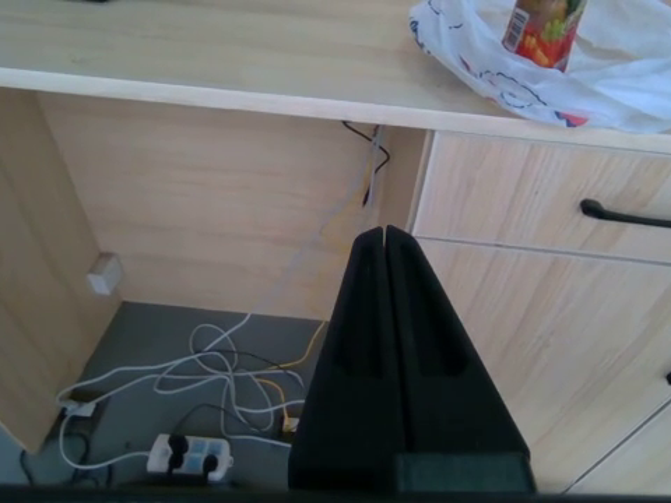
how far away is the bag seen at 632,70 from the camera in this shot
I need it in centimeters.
Approximately 34.8 cm.
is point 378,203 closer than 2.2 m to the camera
yes
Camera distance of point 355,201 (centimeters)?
I'd estimate 105.7 cm.
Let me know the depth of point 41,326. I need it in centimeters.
106.8 cm.
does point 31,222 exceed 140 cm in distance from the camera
no
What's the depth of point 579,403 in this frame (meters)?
0.700 m or so.
